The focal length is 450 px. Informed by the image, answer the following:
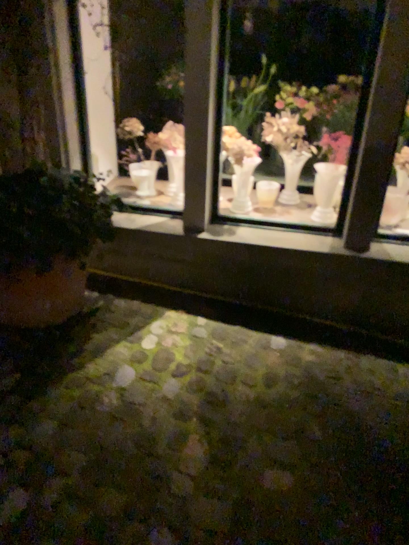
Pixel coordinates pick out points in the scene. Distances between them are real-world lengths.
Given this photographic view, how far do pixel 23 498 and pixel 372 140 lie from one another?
1932 mm

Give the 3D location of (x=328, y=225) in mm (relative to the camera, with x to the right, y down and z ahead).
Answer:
(665, -219, 2381)

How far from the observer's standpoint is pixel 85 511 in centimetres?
136

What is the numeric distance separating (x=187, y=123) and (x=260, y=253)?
73 centimetres

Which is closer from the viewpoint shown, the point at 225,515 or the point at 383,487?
the point at 225,515

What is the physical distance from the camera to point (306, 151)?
2646 mm

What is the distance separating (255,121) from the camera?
10.0 feet

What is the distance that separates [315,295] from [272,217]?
0.50m

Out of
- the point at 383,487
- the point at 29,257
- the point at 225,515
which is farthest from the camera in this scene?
the point at 29,257

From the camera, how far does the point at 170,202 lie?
2910 millimetres

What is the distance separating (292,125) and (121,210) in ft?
3.88

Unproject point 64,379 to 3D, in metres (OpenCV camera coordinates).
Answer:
(-0.57, 0.46, 1.82)

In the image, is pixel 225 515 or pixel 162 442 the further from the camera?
pixel 162 442

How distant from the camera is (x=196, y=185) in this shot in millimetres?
2254

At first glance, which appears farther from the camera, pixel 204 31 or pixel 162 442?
pixel 204 31

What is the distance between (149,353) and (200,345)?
248 mm

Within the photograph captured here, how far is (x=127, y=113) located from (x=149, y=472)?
224cm

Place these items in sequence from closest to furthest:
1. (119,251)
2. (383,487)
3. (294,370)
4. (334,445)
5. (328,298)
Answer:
(383,487), (334,445), (294,370), (328,298), (119,251)

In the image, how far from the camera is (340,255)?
2.16 meters

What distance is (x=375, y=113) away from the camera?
194cm

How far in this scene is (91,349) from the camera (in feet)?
6.52

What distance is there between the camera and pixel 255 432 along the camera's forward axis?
167 centimetres

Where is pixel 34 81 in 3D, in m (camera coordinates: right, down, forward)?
(-0.83, -0.91, 2.18)
